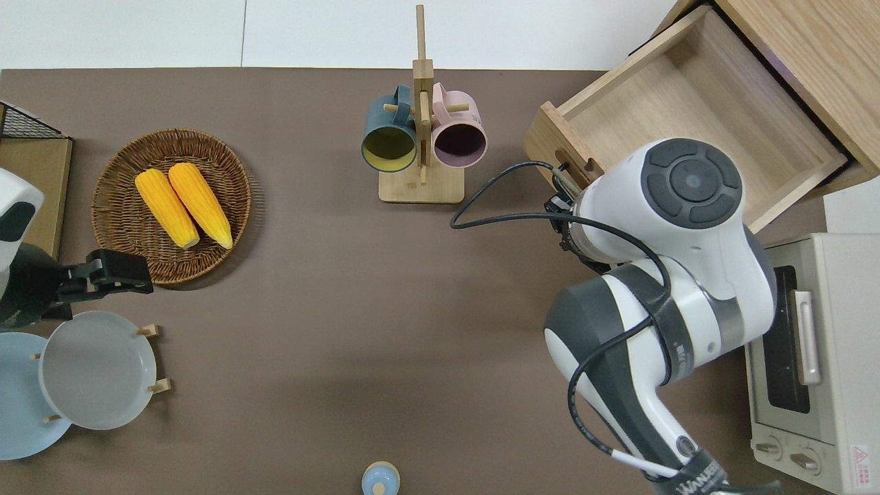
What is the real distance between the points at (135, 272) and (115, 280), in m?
0.032
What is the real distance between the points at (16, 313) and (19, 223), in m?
0.081
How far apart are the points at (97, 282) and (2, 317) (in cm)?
9.6
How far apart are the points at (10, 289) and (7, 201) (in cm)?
7.1
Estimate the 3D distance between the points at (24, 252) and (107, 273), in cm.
6.0
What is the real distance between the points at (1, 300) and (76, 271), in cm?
6.8
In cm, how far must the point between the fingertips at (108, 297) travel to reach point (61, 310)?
4.4
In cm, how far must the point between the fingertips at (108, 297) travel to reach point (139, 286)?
5.6
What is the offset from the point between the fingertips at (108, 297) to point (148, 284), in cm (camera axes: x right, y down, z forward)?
5.3, -1.5, -1.6
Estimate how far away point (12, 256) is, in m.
0.353
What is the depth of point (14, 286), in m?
0.364
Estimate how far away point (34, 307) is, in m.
0.388
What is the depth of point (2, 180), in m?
0.344
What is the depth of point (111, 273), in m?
0.427
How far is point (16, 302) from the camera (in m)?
0.370
